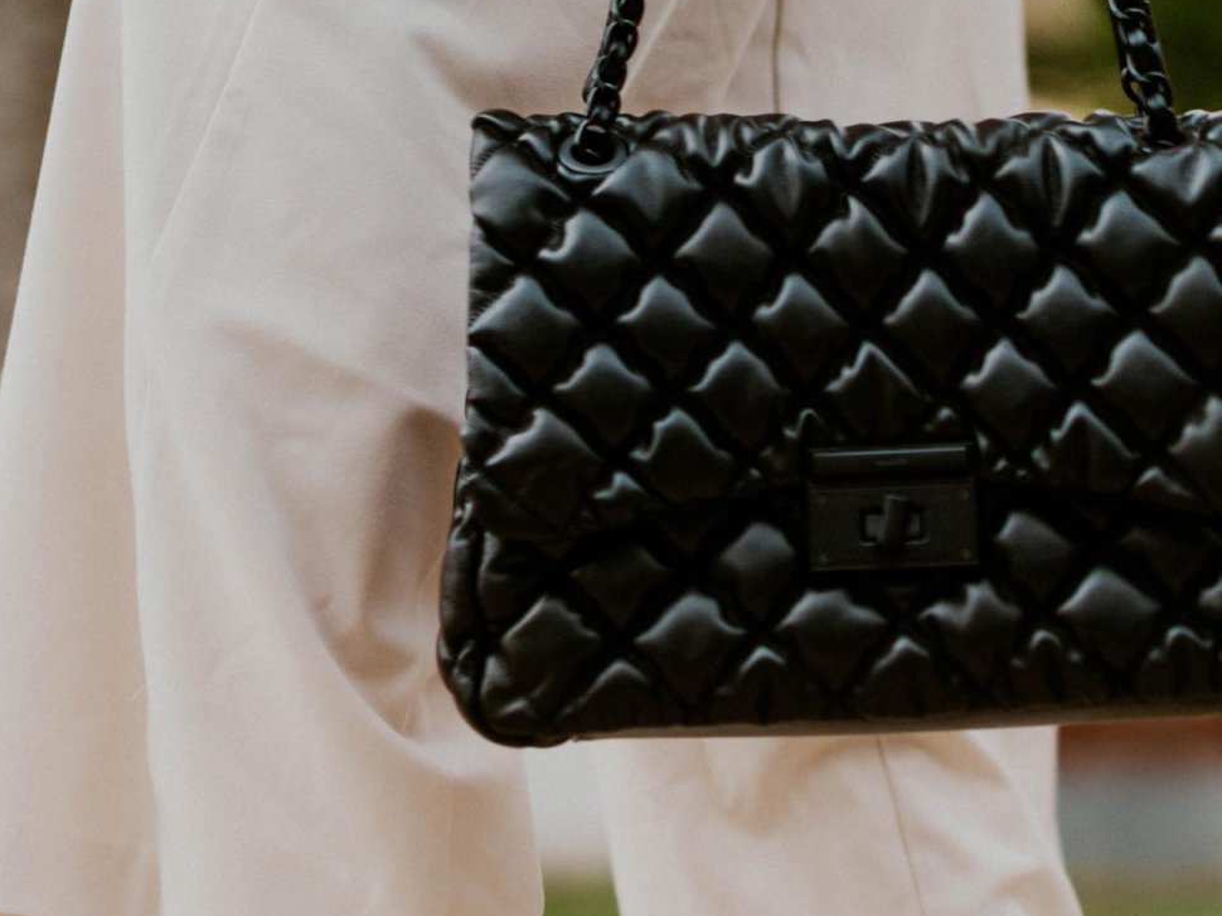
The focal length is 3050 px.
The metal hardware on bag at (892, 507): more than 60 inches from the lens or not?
No
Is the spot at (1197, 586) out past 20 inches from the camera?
Yes
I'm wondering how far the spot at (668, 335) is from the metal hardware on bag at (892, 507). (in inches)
4.1
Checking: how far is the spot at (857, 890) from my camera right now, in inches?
50.5
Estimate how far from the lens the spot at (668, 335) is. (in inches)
44.5
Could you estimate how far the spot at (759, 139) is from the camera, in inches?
45.1
